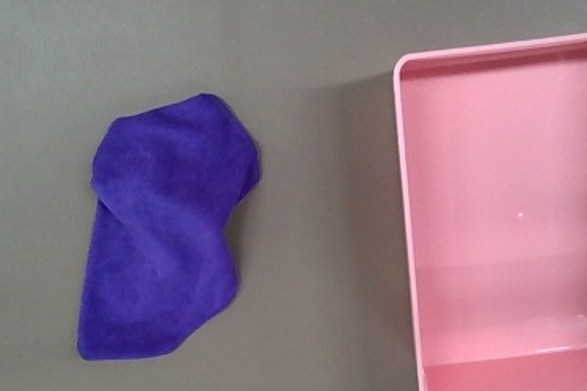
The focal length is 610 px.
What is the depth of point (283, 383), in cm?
65.1
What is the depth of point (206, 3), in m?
0.54
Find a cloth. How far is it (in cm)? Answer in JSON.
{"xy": [164, 225], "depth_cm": 57.0}
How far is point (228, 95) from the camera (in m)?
0.56
